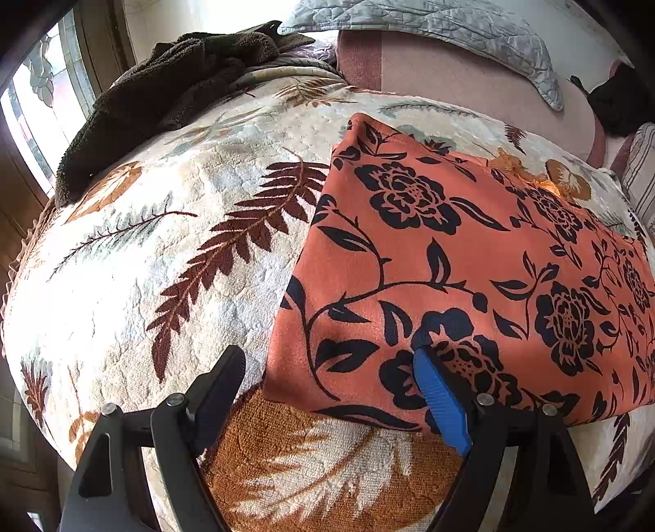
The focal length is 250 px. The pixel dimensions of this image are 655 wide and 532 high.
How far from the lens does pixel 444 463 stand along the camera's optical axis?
0.301 feet

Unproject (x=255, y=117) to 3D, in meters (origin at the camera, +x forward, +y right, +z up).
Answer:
(0.274, -0.095, 0.219)

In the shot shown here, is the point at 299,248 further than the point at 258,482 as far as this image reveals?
Yes

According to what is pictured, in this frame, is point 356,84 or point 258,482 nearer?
point 258,482

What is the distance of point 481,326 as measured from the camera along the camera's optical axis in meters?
0.115

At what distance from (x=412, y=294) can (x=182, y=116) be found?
44.0 centimetres

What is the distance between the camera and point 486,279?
127 millimetres

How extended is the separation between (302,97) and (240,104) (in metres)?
0.108

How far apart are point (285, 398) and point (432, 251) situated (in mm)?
110

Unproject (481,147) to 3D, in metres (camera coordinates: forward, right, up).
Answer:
(0.260, 0.213, 0.183)

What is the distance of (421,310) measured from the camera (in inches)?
4.64

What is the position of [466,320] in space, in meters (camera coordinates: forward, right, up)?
(0.116, 0.074, -0.021)

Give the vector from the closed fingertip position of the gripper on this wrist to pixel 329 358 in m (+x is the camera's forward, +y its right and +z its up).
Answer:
(-0.024, 0.002, 0.001)

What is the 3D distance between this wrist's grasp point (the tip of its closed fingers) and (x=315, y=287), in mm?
34

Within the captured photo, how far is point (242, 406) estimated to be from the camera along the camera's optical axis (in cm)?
11.0

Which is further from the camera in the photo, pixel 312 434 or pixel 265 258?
pixel 265 258

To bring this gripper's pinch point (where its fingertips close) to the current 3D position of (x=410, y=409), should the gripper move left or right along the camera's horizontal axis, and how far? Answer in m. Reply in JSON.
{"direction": "right", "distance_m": 0.038}

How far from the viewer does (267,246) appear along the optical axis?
0.167 metres

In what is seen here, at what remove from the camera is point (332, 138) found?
0.834 feet

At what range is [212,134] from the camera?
270mm

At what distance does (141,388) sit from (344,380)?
0.398ft

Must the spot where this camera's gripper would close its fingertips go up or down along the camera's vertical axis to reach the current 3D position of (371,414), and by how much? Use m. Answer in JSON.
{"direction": "down", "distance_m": 0.023}

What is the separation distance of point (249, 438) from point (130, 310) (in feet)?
0.390

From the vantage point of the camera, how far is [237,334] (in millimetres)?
131

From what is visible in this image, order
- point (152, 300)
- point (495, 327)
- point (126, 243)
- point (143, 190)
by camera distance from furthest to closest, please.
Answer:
point (143, 190), point (126, 243), point (152, 300), point (495, 327)

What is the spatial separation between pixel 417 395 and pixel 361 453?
1.53 inches

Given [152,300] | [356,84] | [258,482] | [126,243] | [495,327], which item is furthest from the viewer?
[356,84]
